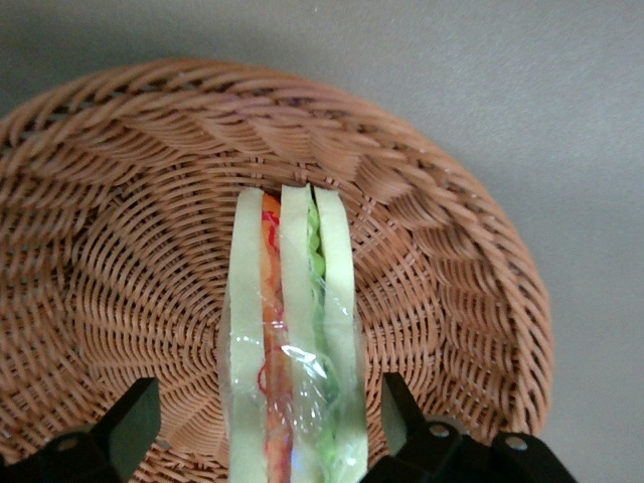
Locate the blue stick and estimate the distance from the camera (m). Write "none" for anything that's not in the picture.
none

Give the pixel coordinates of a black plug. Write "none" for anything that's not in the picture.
none

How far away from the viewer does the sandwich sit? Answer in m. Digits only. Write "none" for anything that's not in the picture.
0.137

